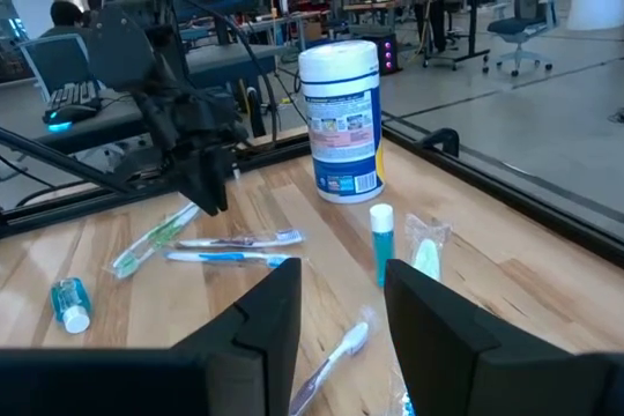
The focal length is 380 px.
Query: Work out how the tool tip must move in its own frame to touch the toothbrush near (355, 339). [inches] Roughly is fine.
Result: Right by 1 inch, down by 7 inches and forward by 7 inches
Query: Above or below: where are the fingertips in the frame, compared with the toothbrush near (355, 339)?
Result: Above
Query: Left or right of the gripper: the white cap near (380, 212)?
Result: Right
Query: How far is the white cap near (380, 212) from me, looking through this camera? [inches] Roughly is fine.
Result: 14 inches
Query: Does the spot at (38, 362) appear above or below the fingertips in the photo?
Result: Below
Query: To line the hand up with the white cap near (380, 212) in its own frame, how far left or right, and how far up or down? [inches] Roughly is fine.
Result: Right by 2 inches and down by 3 inches
